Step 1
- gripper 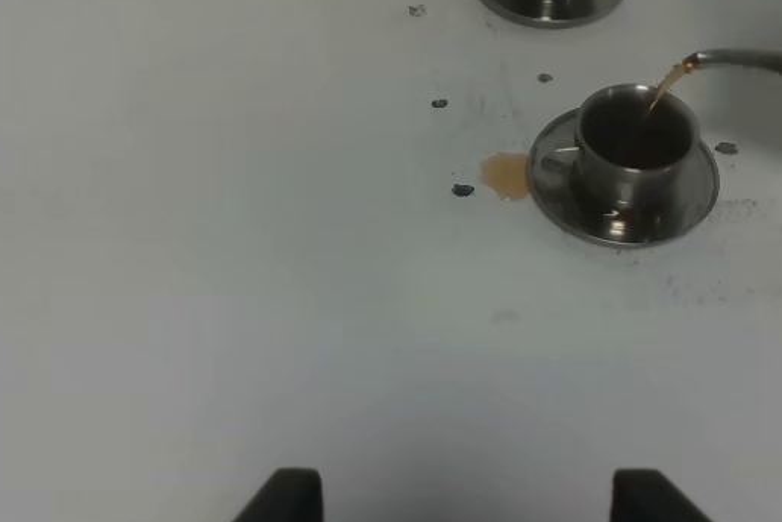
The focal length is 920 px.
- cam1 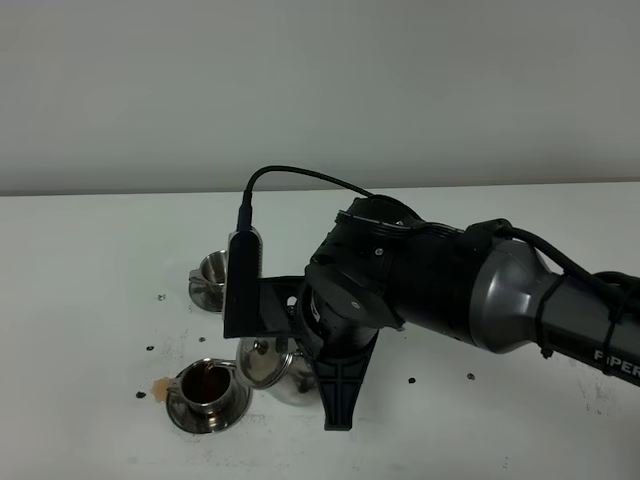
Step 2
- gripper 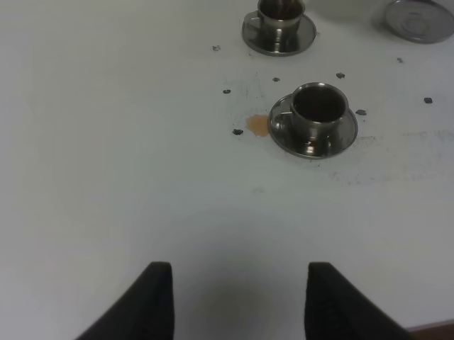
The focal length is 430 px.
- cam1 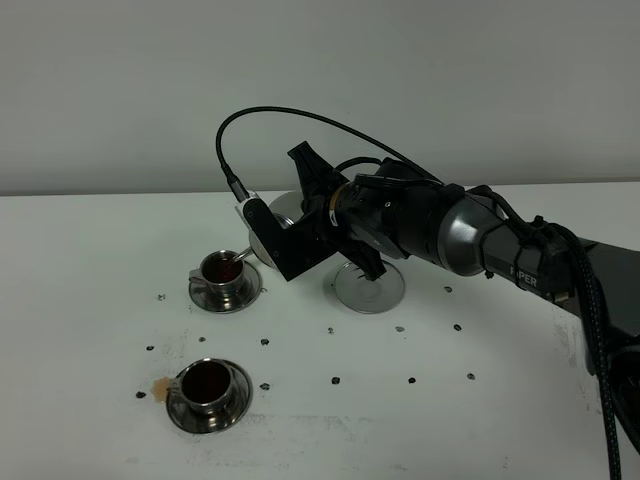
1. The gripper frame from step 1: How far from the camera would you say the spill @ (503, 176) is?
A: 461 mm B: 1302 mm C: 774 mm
A
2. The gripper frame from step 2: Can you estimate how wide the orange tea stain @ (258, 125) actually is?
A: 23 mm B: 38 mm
A
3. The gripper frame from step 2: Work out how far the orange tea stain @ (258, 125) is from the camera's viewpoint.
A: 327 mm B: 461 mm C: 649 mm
B
